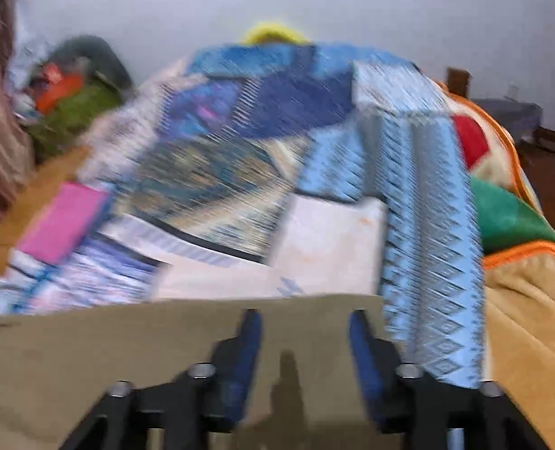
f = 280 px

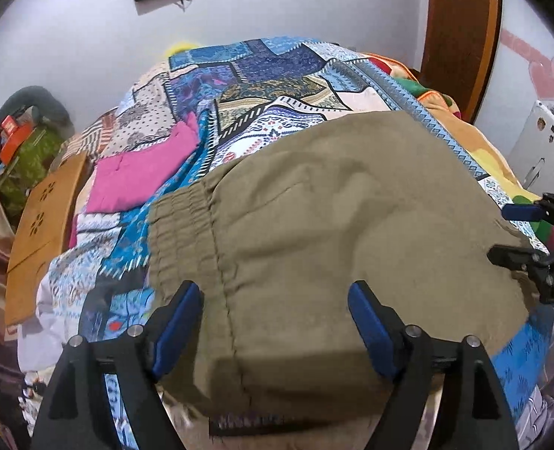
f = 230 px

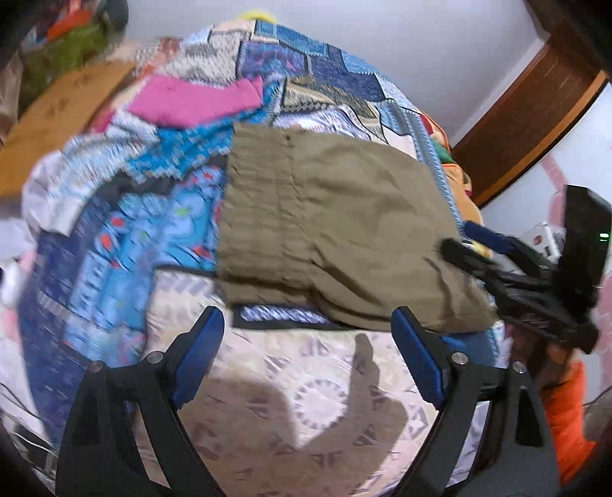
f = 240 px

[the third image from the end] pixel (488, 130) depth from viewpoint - 249 mm
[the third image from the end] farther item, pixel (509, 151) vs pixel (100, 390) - Pixel (509, 151)
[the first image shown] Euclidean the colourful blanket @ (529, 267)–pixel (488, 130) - 179 mm
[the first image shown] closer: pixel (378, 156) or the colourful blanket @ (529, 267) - The colourful blanket @ (529, 267)
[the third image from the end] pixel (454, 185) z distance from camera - 224 mm
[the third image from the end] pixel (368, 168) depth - 266 mm
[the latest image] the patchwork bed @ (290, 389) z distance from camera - 108 mm
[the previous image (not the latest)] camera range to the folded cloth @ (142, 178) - 338 mm
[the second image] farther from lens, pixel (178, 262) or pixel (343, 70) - Pixel (343, 70)
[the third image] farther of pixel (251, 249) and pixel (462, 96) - Pixel (462, 96)
